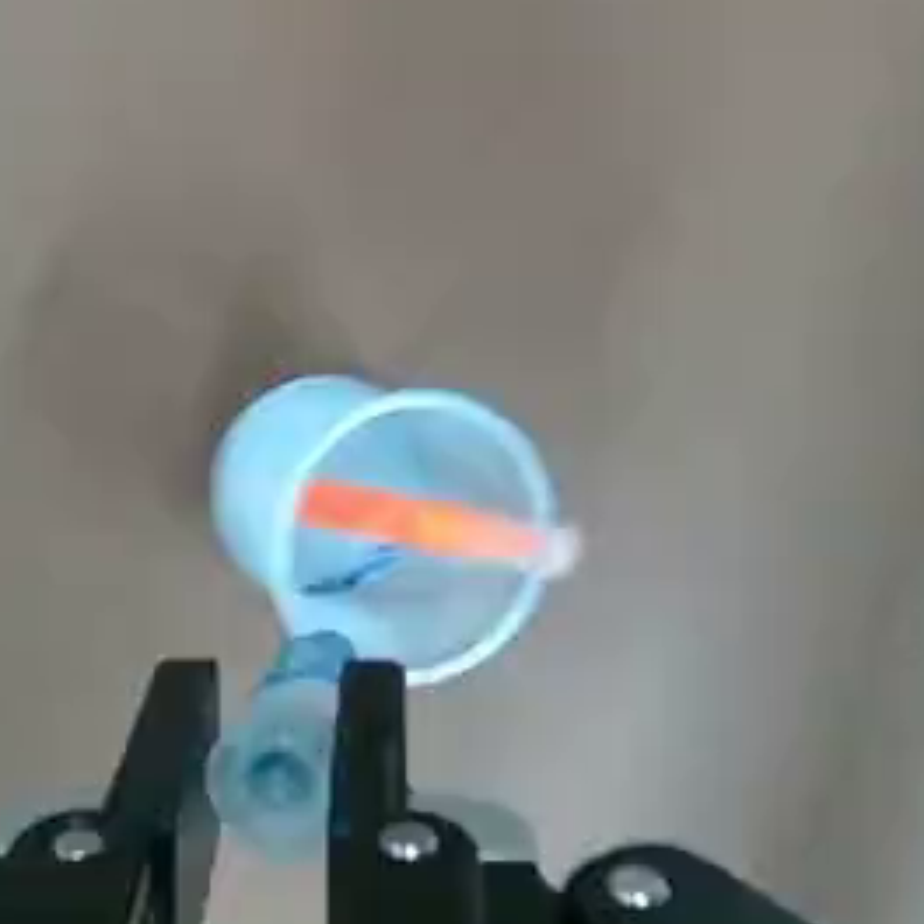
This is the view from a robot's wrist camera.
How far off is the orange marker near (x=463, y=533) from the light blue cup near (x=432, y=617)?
It's about 3.4 centimetres.
